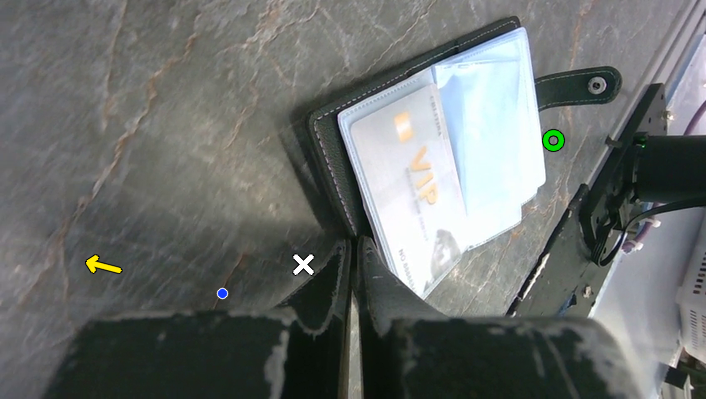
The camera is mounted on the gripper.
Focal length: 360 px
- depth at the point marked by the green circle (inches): 10.1
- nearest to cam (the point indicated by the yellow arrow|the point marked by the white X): point indicated by the yellow arrow
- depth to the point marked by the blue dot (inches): 4.9
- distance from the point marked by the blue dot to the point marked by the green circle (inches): 9.5
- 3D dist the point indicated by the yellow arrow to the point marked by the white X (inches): 2.7
